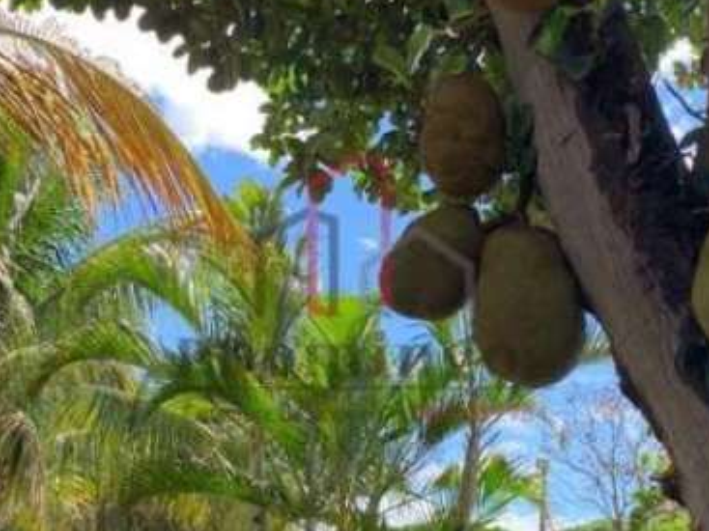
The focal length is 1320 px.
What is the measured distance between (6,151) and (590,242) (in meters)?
2.95

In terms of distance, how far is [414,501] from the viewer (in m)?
8.04

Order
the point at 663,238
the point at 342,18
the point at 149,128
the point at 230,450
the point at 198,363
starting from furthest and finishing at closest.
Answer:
the point at 230,450, the point at 198,363, the point at 149,128, the point at 342,18, the point at 663,238

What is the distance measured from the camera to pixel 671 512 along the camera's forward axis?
36.1ft

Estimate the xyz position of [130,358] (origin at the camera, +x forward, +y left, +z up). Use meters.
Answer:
(8.19, 1.39, -0.58)

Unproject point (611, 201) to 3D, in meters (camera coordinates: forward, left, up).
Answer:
(1.54, -0.30, 0.07)

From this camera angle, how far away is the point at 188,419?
30.4ft

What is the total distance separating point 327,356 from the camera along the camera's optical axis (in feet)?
24.9

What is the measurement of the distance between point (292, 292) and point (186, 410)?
1.50 meters

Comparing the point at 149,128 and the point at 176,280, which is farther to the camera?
the point at 176,280

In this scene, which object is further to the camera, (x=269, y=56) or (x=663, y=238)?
(x=269, y=56)

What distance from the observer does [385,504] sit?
7.82 meters

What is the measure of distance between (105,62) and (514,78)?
4579mm

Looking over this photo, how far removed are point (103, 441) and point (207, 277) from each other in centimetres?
213

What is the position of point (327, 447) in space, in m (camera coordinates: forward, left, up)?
(7.52, 0.15, -1.04)

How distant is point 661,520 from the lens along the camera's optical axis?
11.9m

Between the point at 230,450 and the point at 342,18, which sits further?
the point at 230,450

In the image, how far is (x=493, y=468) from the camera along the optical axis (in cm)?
794

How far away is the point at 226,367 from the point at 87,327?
2.04 metres

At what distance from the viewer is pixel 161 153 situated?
451 cm

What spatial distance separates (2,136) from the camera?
155 inches

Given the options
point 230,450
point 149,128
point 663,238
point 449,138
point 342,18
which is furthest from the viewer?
point 230,450

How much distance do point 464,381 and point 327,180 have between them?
5048 mm
